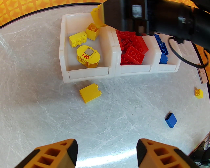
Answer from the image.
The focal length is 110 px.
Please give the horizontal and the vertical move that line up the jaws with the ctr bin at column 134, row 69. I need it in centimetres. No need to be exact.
right: 9 / up: 0

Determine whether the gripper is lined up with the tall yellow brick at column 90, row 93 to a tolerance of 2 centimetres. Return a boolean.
False

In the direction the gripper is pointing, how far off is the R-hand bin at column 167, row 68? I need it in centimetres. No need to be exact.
23

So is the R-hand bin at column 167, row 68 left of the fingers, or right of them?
right

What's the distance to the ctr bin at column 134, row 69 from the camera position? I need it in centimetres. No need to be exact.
27

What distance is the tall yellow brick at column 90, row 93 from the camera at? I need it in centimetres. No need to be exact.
24

